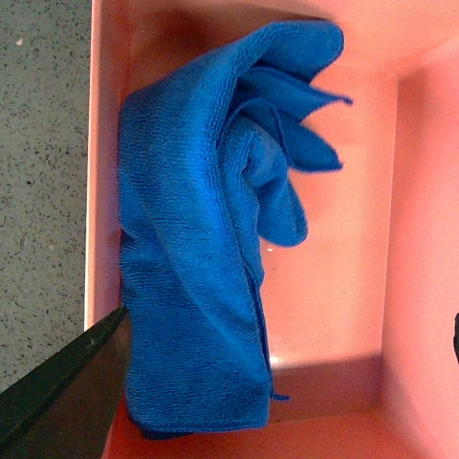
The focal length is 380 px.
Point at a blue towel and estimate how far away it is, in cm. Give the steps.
Pixel: (189, 240)
Edge pixels: (235, 42), (235, 429)
Apparent size = 429 − 42 = 387 px
Physical size ≈ 24.8 cm
Depth = focal length × physical size / apparent size = 380 × 24.8 / 387 = 24.4 cm
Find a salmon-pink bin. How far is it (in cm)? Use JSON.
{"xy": [437, 191], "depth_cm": 28.8}
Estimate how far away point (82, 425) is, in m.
0.078
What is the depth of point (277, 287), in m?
0.323
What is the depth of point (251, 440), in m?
0.291
